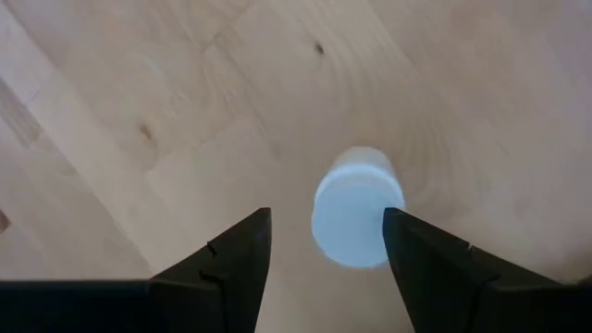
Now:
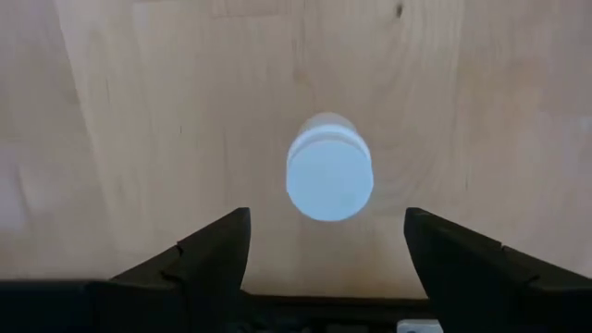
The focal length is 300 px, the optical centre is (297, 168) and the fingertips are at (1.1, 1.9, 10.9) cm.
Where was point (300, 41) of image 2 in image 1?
[262, 127]
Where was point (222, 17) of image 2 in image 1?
[200, 145]
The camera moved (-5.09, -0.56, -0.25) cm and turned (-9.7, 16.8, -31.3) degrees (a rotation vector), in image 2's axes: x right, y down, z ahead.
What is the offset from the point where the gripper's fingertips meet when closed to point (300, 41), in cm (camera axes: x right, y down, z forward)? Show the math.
In image 1: (262, 127)
Lens distortion: small
Corrected for the turn = (262, 127) rotated by (9.7, -16.8, 31.3) degrees = (213, 32)
Disparity in x = 213 − 300 = -87 px
Pixels from centre = 213 − 297 = -84 px
Depth = (focal length × move right − pixels from centre × move ahead) / disparity = (300 × (-5.09) − (-84) × (-0.25)) / (-87) = (-1527 − 21) / (-87) = -1548 / (-87) = 17.8 cm
Right of the camera = (x − centre x) × depth / focal length = (300 − 297) × 17.8 / 300 = 0.2 cm
Down from the camera = (y − centre y) × depth / focal length = (41 − 168) × 17.8 / 300 = -7.5 cm
Offset = (right, down, depth) − fingertips = (0.2, -7.5, 17.8) − (1.1, 1.9, 10.9) = (-0.9, -9.4, 6.9) cm
Between the fingers? no
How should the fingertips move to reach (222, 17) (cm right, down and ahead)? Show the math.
In image 1: (200, 145)
Lens distortion: small
Corrected for the turn = (200, 145) rotated by (9.7, -16.8, 31.3) degrees = (135, 4)
Disparity in x = 135 − 222 = -87 px
Pixels from centre = 135 − 297 = -162 px
Depth = (focal length × move right − pixels from centre × move ahead) / disparity = (300 × (-5.09) − (-162) × (-0.25)) / (-87) = (-1527 − 40.5) / (-87) = -1567.5 / (-87) = 18.0 cm
Right of the camera = (x − centre x) × depth / focal length = (222 − 297) × 18.0 / 300 = -4.5 cm
Down from the camera = (y − centre y) × depth / focal length = (17 − 168) × 18.0 / 300 = -9.1 cm
Offset = (right, down, depth) − fingertips = (-4.5, -9.1, 18.0) − (1.1, 1.9, 10.9) = (-5.6, -11.0, 7.1) cm
Between the fingers? no
